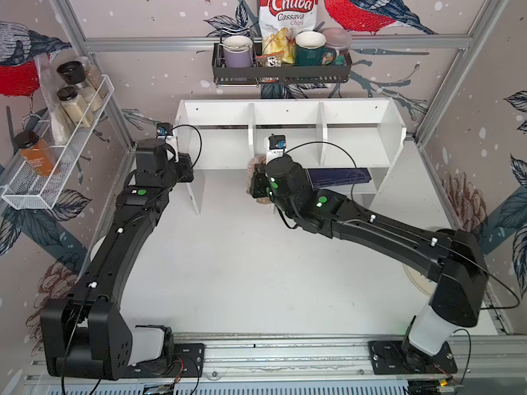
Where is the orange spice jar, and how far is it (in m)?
(40, 156), 0.674 m
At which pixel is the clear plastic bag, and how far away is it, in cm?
(62, 128), 71.6 cm
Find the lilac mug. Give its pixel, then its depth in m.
(238, 49), 0.808 m
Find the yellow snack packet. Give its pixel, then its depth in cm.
(279, 47), 86.2 cm
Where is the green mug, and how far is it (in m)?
(310, 48), 0.811 m
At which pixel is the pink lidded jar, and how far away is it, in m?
(339, 39), 0.860 m
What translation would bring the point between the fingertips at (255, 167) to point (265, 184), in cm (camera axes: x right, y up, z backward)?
2.3, -3.8, 10.3
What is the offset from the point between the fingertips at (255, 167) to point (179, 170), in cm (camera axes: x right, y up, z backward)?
-17.9, -0.7, 6.8
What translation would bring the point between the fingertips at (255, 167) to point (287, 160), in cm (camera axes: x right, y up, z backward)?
6.5, 1.3, 19.7
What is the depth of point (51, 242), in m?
0.823
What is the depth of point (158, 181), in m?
0.614
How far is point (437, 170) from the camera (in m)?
1.188
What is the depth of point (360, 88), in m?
1.143
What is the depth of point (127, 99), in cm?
111.0
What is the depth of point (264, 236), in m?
0.973
